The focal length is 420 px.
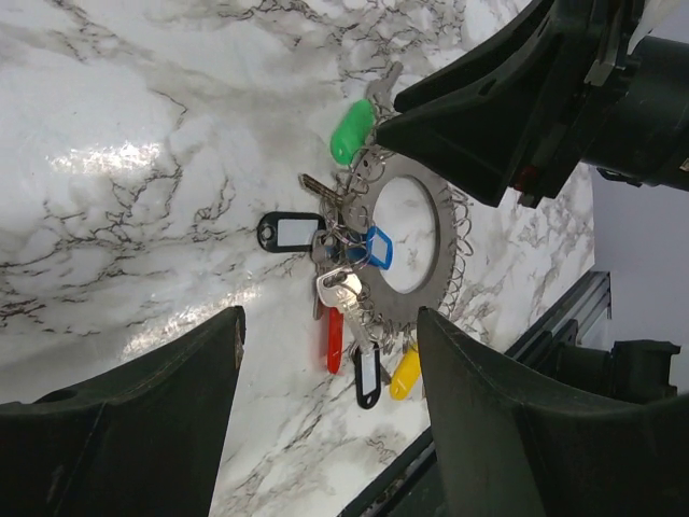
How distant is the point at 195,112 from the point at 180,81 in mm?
14

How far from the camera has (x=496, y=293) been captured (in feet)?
1.430

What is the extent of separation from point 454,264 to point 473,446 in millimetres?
292

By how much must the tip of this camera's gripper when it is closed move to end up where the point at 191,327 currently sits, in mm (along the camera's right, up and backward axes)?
(-65, -11, -44)

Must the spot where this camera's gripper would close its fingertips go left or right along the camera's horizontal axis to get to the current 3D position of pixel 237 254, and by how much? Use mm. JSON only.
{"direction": "left", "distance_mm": 48}

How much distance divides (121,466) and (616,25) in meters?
0.195

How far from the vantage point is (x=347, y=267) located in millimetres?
255

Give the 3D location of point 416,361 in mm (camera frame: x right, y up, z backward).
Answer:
(53, -75, -323)

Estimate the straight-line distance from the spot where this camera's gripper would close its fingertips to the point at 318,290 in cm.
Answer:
9.8

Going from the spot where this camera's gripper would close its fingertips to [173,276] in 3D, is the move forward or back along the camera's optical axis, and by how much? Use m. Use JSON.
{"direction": "forward", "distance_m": 0.037}

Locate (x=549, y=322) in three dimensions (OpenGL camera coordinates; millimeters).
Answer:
(270, -79, -561)

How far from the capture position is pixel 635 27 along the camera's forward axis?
0.146 metres

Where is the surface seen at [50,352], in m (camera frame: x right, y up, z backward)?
(-0.109, -0.033, -0.153)

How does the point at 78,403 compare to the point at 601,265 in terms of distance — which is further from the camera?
the point at 601,265

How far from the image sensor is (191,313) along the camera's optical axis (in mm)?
193

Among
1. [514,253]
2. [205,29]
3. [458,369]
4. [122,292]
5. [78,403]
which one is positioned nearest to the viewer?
[78,403]

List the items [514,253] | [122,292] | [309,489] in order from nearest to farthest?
[122,292], [309,489], [514,253]

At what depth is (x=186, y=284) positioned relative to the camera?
0.626 ft

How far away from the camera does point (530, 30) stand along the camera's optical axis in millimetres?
193

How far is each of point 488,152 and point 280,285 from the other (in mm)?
128

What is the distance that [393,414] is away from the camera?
0.310 m

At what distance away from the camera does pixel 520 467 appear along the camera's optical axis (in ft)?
0.206

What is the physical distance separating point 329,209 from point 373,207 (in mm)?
41

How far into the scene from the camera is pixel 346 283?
25.1cm

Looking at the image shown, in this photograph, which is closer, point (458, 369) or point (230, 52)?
point (458, 369)

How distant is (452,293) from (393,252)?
9.3 centimetres
